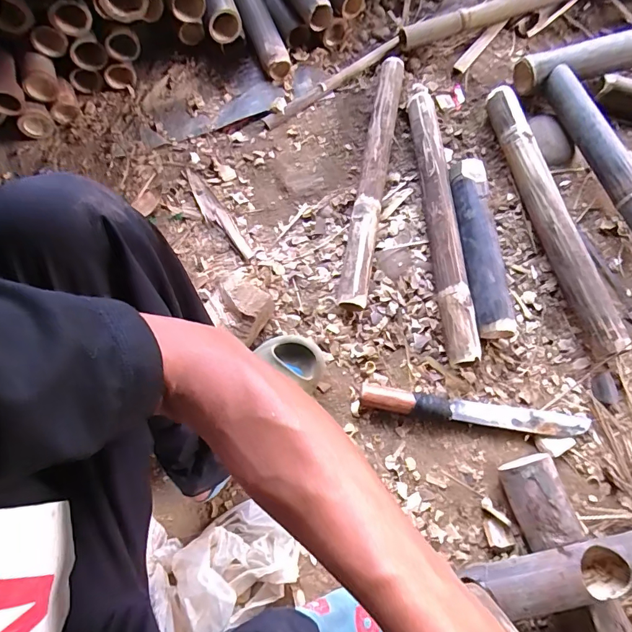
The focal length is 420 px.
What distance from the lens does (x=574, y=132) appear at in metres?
0.806

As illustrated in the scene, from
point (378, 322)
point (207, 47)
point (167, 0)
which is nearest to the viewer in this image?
point (378, 322)

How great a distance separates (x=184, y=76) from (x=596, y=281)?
0.893 metres

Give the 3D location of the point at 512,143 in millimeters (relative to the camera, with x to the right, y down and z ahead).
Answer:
(367, -323, 788)

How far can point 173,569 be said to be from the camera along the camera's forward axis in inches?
21.47

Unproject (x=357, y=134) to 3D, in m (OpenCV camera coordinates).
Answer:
(0.084, -0.367, 0.853)

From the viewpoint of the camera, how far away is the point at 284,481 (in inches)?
8.87

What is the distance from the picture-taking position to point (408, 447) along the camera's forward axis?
0.641 m

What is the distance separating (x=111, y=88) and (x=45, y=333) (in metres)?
0.887

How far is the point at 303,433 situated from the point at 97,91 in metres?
0.947

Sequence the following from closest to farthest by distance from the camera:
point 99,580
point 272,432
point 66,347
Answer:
point 66,347, point 272,432, point 99,580

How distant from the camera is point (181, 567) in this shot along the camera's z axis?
54.0 centimetres

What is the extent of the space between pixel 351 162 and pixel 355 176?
40 mm

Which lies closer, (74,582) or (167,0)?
(74,582)

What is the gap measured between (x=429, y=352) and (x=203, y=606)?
0.471 metres

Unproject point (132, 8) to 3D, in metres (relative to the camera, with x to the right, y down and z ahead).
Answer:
(-0.281, -0.471, 0.644)

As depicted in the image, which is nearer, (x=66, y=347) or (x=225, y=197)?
(x=66, y=347)

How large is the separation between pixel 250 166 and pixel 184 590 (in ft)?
2.331

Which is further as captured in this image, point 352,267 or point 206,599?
point 352,267

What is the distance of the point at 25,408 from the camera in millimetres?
185

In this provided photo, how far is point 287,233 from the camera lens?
30.77 inches

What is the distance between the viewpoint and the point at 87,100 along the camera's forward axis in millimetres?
873

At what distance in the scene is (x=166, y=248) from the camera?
367 mm
